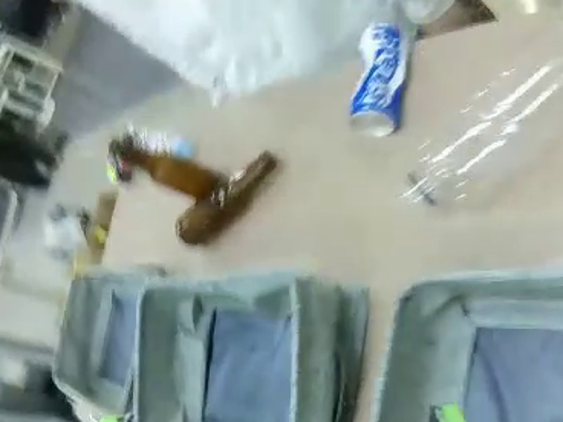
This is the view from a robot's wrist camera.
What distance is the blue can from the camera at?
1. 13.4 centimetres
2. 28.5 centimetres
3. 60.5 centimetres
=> 3
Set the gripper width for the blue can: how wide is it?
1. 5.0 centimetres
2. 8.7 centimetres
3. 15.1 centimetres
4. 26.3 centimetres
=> 1
